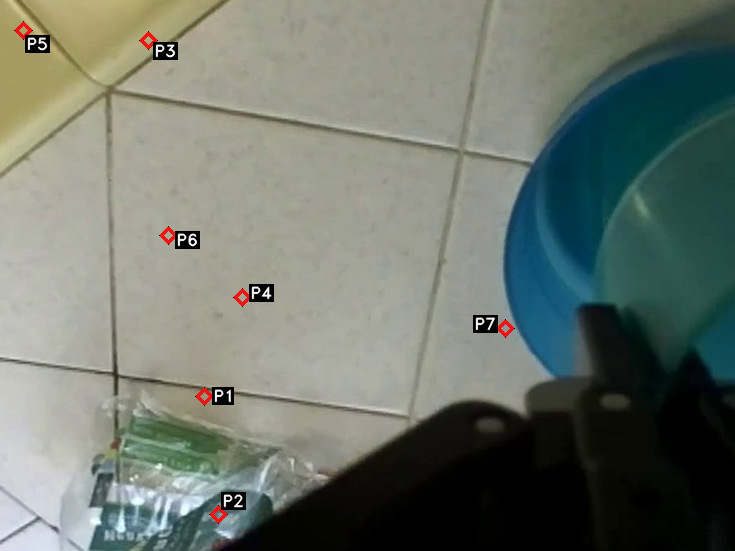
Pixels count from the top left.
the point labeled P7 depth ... 31.0 cm
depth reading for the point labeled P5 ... 26.7 cm
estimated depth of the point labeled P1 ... 33.6 cm
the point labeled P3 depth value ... 26.7 cm
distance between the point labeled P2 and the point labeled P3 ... 17.3 cm
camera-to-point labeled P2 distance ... 33.8 cm
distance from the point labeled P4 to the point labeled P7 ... 9.2 cm
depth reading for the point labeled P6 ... 30.2 cm
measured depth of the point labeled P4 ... 31.2 cm
